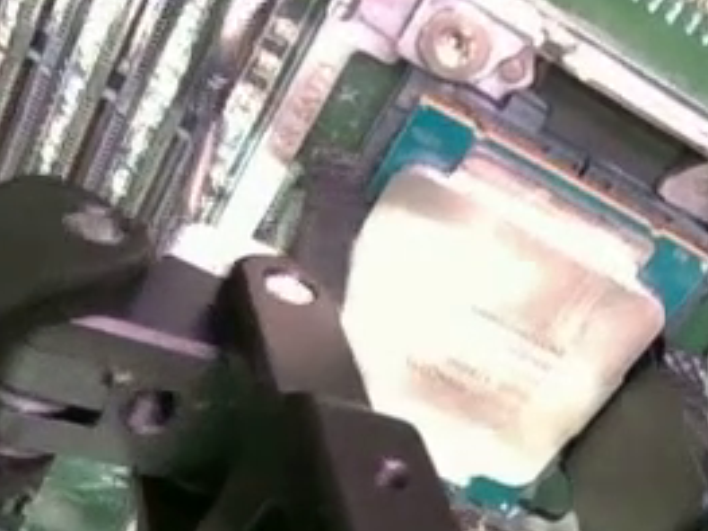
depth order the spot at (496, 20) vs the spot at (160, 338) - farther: The spot at (496, 20)
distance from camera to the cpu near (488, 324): 142 mm
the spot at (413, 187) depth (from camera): 136 mm
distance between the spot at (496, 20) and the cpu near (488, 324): 39 mm
